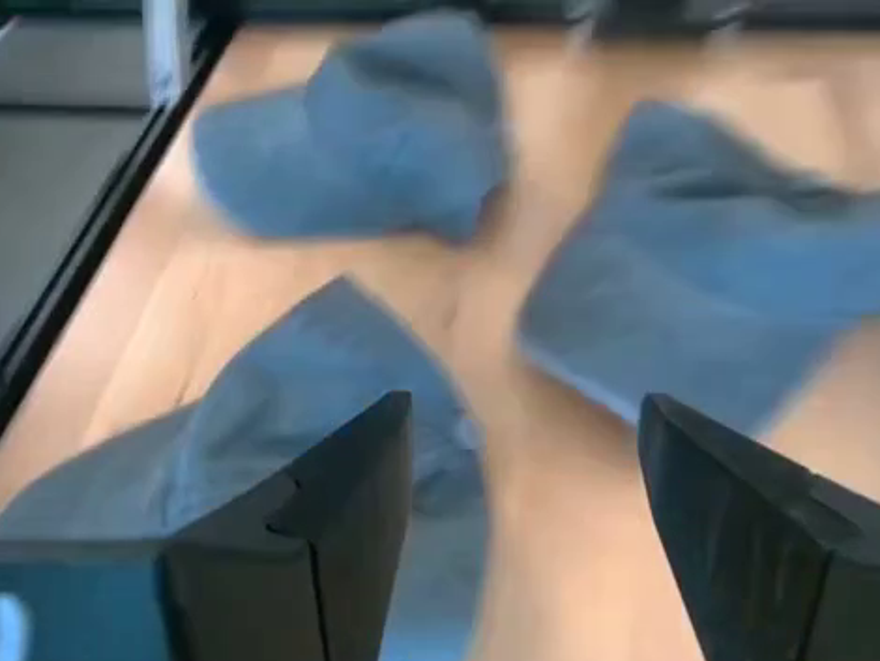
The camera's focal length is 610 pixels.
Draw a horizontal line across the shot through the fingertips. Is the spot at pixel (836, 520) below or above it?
below
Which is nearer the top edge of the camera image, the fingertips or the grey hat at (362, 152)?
the grey hat at (362, 152)
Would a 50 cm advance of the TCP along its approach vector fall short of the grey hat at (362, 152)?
no
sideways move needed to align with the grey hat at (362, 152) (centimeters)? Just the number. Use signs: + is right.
-7.6
